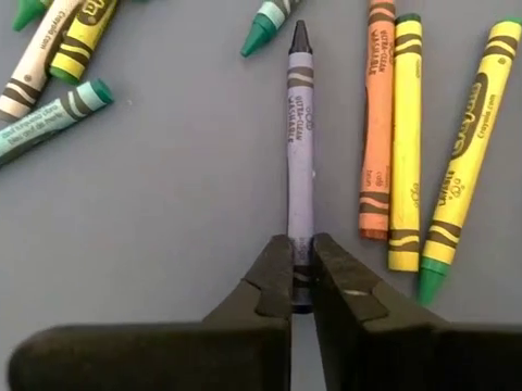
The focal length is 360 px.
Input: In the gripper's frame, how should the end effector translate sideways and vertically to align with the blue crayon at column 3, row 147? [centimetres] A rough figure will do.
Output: Aligning the claw with the blue crayon at column 3, row 147 in the gripper's frame takes 10 centimeters left and 3 centimeters up.
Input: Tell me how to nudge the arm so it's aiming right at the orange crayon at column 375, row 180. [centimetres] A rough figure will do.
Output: 2 centimeters right and 2 centimeters up to line up with the orange crayon at column 375, row 180.
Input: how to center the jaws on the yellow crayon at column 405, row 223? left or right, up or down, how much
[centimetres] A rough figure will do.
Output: 3 centimeters right and 1 centimeter up.
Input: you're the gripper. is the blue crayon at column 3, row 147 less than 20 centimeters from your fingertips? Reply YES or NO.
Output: YES
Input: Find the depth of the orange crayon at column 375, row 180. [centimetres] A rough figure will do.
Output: That's 11 centimeters.
